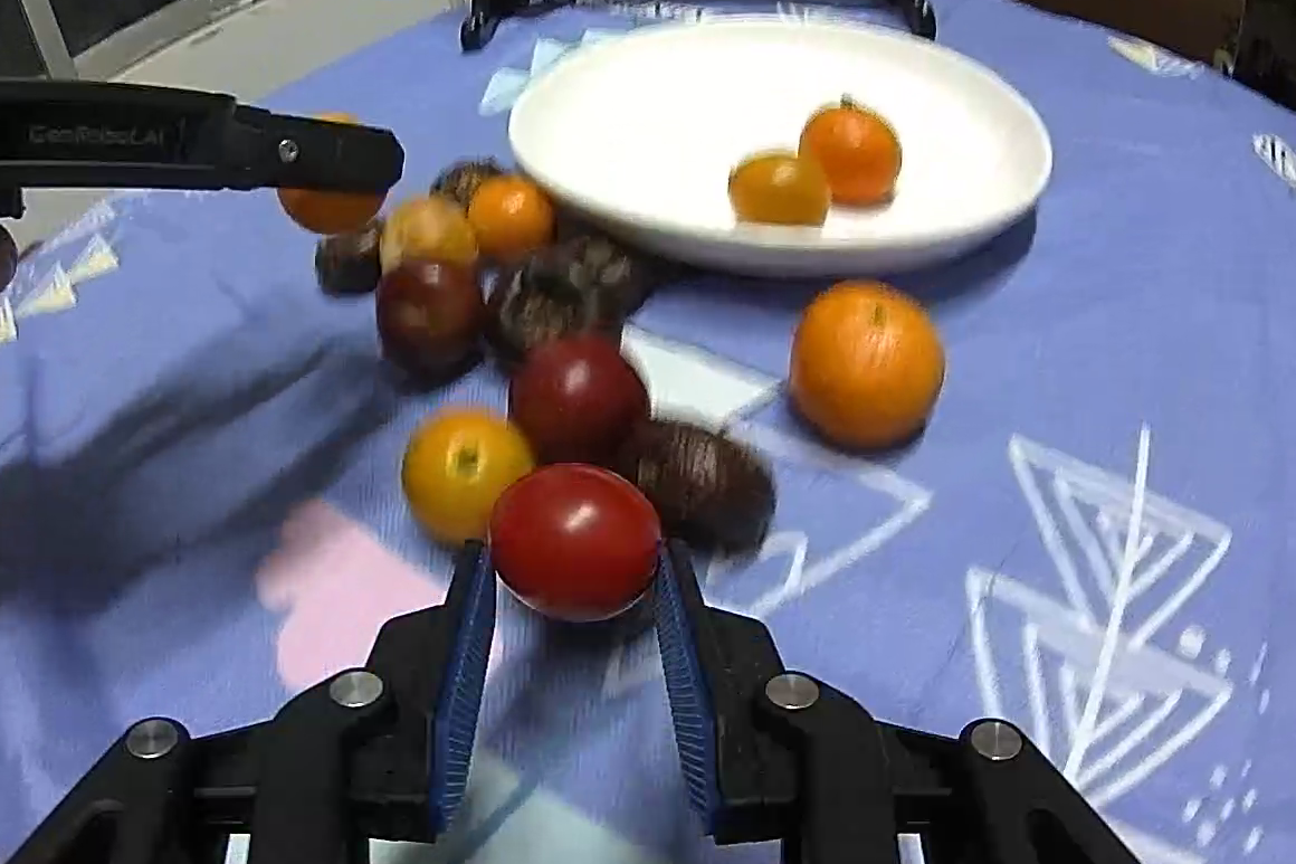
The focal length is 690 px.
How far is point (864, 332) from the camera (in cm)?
17.1
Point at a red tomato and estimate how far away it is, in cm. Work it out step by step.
Pixel: (577, 541)
Opposite edges: (488, 543), (661, 543)
Size in the image = 661 − 488 = 173 px
Physical size ≈ 3.0 cm
Distance = focal length × physical size ÷ size in the image = 690 × 3.0 ÷ 173 = 12.0 cm
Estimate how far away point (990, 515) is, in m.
0.163
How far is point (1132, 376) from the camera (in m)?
0.184
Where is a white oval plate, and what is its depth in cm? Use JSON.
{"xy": [661, 127], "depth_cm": 33.6}
